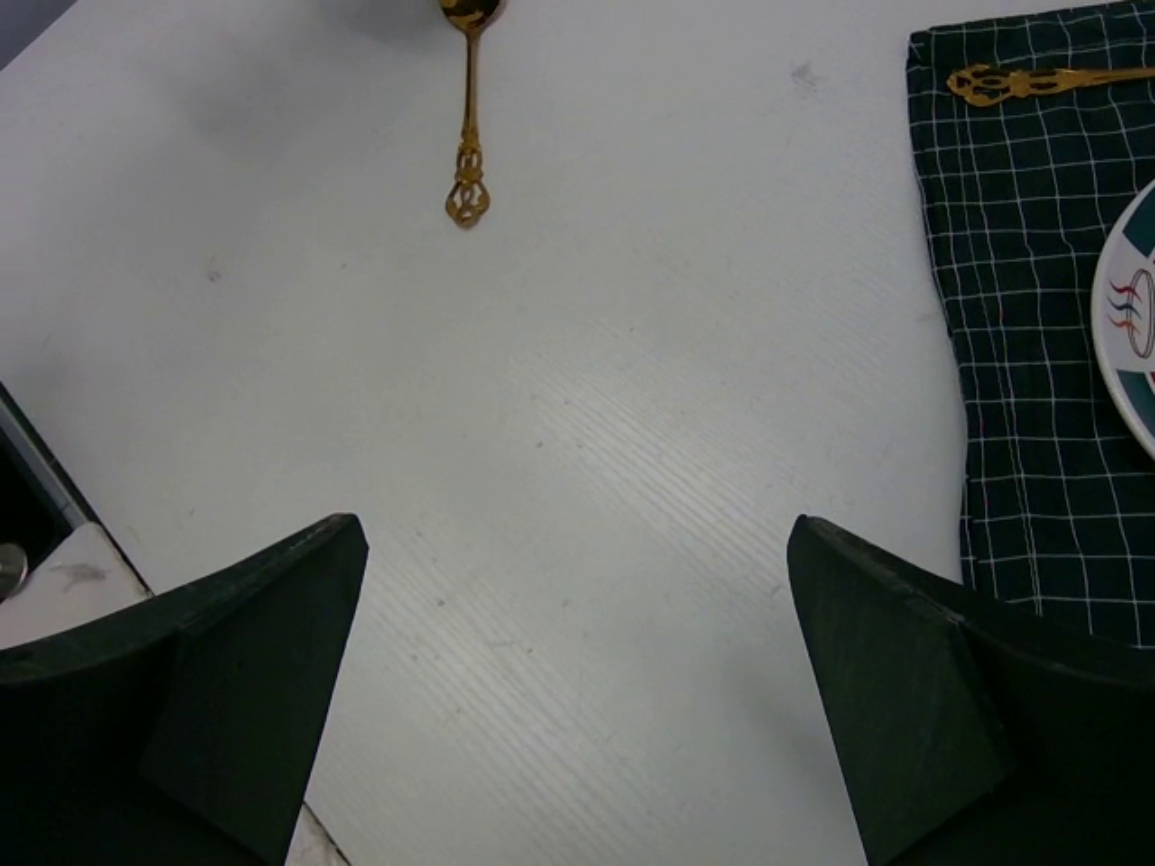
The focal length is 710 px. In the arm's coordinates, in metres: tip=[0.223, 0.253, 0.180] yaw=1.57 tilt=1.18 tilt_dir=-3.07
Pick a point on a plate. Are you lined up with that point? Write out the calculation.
Plate: pixel (1137, 307)
Going straight down, the gripper lands at: (653, 600)
Offset right in the image ≈ 0.215 m
Offset up in the image ≈ 0.117 m
Image right, in the arm's axes = (cos(yaw), sin(yaw)) = (cos(1.57), sin(1.57)) = (0.001, 1.000)
Image up, in the arm's axes = (-sin(yaw), cos(yaw)) = (-1.000, 0.001)
Move = offset right × image right + offset up × image up = 0.215 × (0.001, 1.000) + 0.117 × (-1.000, 0.001) = (-0.117, 0.215) m
Goal = tip + move = (0.223, 0.253) + (-0.117, 0.215) = (0.106, 0.468) m
Length of the move = √((-0.117)² + 0.215²) = 0.245 m
Lined up (within 0.02 m)? 0.245 ≥ 0.02, so no
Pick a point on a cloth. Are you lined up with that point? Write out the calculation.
Cloth: pixel (1038, 361)
Going straight down, the gripper lands at: (653, 600)
Offset right in the image ≈ 0.174 m
Offset up in the image ≈ 0.097 m
Image right, in the arm's axes = (cos(yaw), sin(yaw)) = (cos(1.57), sin(1.57)) = (0.001, 1.000)
Image up, in the arm's axes = (-sin(yaw), cos(yaw)) = (-1.000, 0.001)
Move = offset right × image right + offset up × image up = 0.174 × (0.001, 1.000) + 0.097 × (-1.000, 0.001) = (-0.097, 0.174) m
Goal = tip + move = (0.223, 0.253) + (-0.097, 0.174) = (0.126, 0.427) m
Length of the move = √((-0.097)² + 0.174²) = 0.199 m
Lined up (within 0.02 m)? 0.199 ≥ 0.02, so no
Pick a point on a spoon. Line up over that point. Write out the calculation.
Spoon: pixel (466, 127)
Going straight down, the gripper lands at: (653, 600)
Offset right in the image ≈ -0.097 m
Offset up in the image ≈ 0.272 m
Image right, in the arm's axes = (cos(yaw), sin(yaw)) = (cos(1.57), sin(1.57)) = (0.001, 1.000)
Image up, in the arm's axes = (-sin(yaw), cos(yaw)) = (-1.000, 0.001)
Move = offset right × image right + offset up × image up = -0.097 × (0.001, 1.000) + 0.272 × (-1.000, 0.001) = (-0.272, -0.097) m
Goal = tip + move = (0.223, 0.253) + (-0.272, -0.097) = (-0.049, 0.156) m
Length of the move = √((-0.272)² + (-0.097)²) = 0.289 m
Lined up to begin with (within 0.02 m)? 0.289 ≥ 0.02, so no
